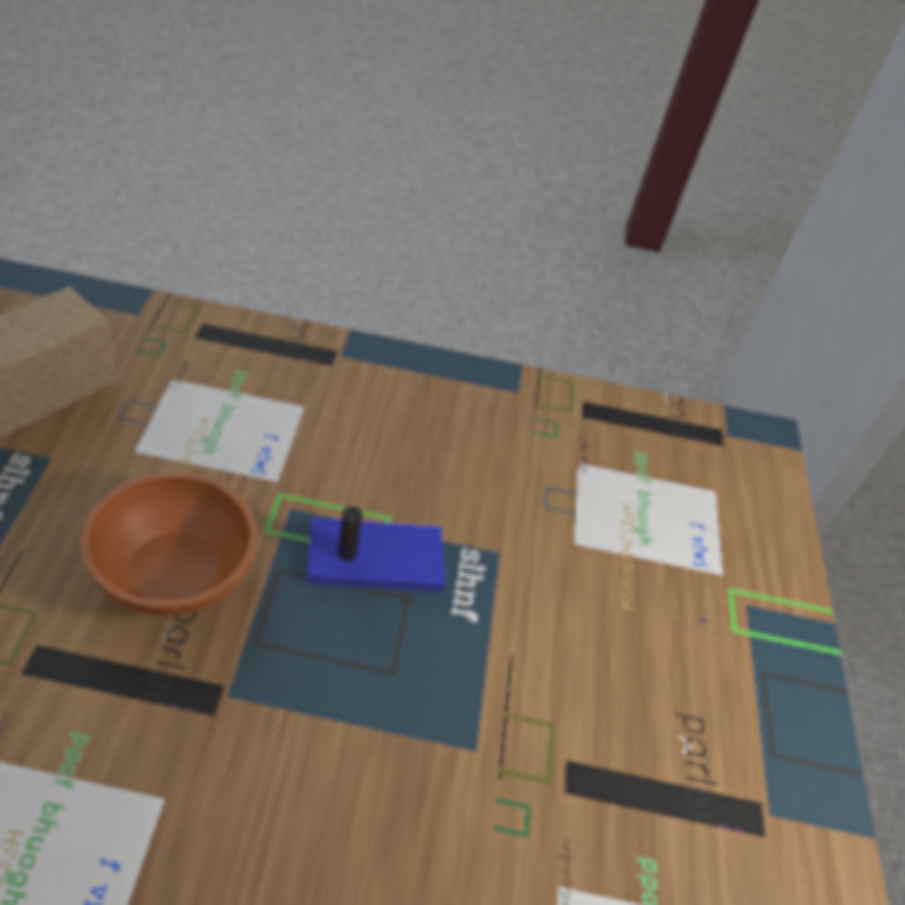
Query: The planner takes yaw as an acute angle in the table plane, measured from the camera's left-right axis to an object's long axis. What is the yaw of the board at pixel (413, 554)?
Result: 3 degrees
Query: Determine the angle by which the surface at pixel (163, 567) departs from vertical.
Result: 90 degrees
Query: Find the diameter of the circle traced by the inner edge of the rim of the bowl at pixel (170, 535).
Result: 9.1 cm
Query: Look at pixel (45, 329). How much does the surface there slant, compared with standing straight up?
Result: 89 degrees
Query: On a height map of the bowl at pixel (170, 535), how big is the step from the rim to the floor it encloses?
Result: 3.1 cm
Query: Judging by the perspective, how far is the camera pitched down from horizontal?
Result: 45 degrees
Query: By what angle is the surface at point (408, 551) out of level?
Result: 0 degrees
